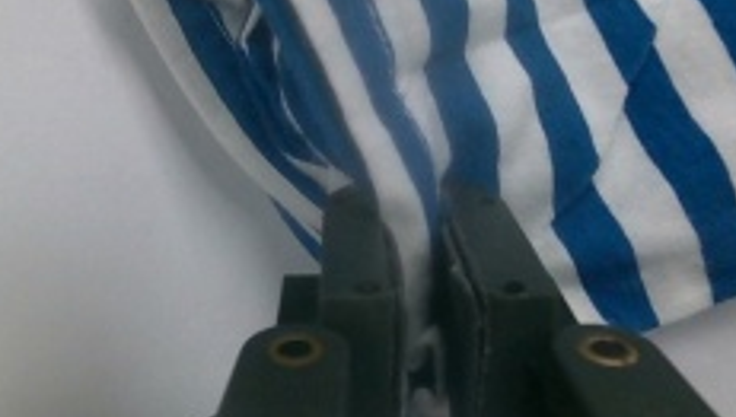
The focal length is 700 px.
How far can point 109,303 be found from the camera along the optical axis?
0.388 ft

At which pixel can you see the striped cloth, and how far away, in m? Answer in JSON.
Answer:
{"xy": [657, 20], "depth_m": 0.125}

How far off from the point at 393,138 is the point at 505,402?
1.57 inches

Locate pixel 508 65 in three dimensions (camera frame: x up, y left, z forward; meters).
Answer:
(0.024, -0.023, 0.115)

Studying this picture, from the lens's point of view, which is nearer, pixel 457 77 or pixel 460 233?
pixel 460 233

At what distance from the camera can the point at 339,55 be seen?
0.10 m

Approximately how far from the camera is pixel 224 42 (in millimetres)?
115

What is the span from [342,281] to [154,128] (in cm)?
6.9

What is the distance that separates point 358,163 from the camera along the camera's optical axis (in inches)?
3.81

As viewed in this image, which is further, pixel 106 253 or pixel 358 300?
pixel 106 253

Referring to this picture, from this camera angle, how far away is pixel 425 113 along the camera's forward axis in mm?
105

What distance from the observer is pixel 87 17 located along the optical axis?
14.4 cm

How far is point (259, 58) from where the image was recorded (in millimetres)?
111

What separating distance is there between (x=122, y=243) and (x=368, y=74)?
0.187 feet

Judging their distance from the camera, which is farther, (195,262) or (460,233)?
(195,262)

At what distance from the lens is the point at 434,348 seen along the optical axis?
0.09 metres

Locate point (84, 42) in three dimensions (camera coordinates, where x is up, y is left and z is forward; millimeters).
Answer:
(35, 59, 142)
